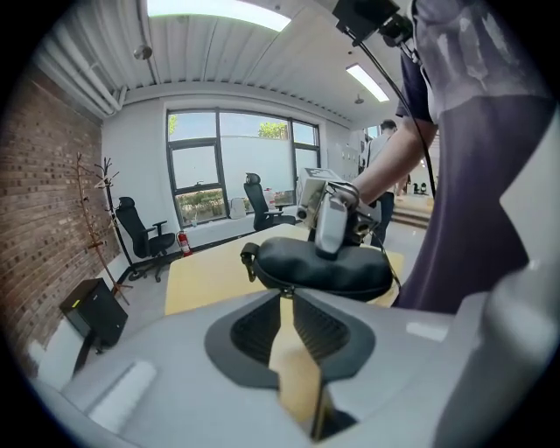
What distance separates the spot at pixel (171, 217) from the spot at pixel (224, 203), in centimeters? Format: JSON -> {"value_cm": 93.6}
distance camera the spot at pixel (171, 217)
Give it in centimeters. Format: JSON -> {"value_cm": 171.3}
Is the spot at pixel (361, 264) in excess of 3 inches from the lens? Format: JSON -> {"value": true}
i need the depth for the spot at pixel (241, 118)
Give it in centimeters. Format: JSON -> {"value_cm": 205.0}
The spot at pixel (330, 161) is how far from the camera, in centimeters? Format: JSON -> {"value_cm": 285.5}
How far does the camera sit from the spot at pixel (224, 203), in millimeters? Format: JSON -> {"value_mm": 2293}
